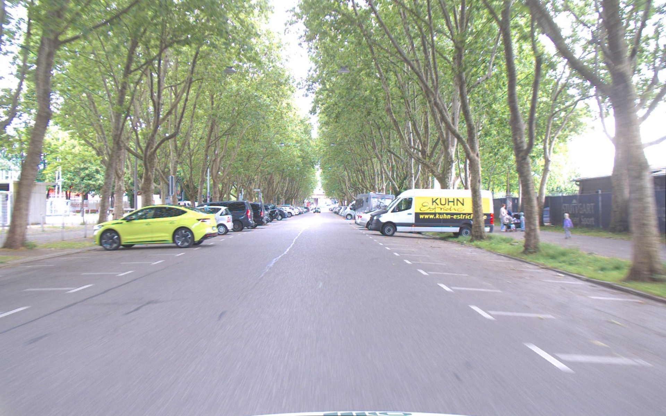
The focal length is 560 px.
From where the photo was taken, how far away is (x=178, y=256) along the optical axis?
1747 cm

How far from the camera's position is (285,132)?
75.9 metres

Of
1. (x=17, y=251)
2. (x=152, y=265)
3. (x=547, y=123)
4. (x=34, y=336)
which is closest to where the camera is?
(x=34, y=336)

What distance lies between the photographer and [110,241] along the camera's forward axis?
21.1 meters

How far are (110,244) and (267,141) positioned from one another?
53.1 m

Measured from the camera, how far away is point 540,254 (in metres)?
19.1

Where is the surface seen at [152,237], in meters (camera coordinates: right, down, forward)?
(-7.00, 1.19, 21.06)

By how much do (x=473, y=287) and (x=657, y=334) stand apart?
150 inches

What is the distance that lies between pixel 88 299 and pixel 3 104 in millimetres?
25371

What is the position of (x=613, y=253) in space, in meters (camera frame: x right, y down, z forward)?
(8.87, 1.51, 18.04)

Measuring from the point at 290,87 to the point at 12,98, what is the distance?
28.3 meters

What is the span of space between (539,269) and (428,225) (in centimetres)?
1539

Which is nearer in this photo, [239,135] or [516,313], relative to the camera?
[516,313]

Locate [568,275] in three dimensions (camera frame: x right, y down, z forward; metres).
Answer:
(6.10, 1.78, 14.86)

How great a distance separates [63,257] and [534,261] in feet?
51.2

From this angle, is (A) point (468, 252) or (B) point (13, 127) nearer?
(A) point (468, 252)

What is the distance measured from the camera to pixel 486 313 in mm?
8140

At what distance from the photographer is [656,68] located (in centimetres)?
2849

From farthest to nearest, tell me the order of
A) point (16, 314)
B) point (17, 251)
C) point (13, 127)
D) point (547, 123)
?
point (547, 123) > point (13, 127) > point (17, 251) > point (16, 314)

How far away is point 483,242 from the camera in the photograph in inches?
997

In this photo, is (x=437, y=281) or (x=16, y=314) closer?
(x=16, y=314)

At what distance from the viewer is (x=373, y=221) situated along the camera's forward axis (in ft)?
103

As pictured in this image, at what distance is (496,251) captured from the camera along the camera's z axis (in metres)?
22.0
